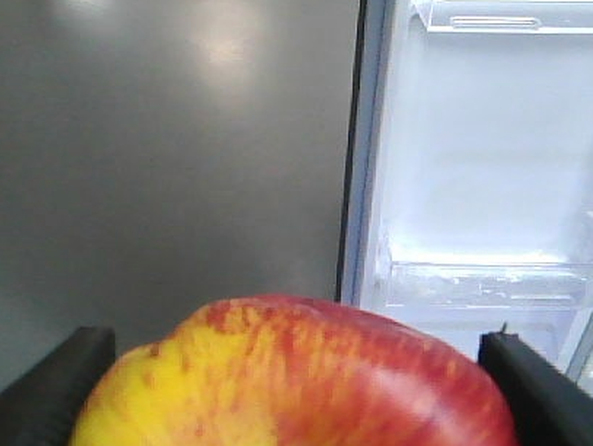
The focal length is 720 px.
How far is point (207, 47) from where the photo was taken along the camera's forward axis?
8.939 feet

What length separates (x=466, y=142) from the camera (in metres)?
0.811

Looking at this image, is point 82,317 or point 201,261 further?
point 201,261

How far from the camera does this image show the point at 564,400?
0.308 feet

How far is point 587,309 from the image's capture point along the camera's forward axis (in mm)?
971

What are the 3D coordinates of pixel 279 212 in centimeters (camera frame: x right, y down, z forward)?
(-5.1, -3.1, 203.6)

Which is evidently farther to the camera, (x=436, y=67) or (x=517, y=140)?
(x=517, y=140)

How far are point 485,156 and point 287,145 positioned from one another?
1478 mm

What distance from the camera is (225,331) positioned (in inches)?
3.82

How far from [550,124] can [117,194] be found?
59.58 inches

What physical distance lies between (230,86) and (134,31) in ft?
1.837

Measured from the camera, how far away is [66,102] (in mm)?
2430

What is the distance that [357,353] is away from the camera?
9.4 cm

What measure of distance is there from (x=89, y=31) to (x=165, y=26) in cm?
29.1

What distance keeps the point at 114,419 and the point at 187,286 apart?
176.1 centimetres

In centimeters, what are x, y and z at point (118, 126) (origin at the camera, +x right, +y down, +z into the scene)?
(-57.9, -31.6, 233.5)

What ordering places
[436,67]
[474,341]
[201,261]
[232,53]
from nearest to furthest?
[436,67] → [474,341] → [201,261] → [232,53]

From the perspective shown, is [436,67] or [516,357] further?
[436,67]

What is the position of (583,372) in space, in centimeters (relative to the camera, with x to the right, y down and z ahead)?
(44.7, 23.3, 113.2)

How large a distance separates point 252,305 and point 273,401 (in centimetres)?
1.7

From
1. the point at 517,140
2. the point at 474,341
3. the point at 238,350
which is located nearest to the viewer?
the point at 238,350

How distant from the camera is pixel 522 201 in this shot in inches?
34.42

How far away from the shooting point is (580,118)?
2.608 ft
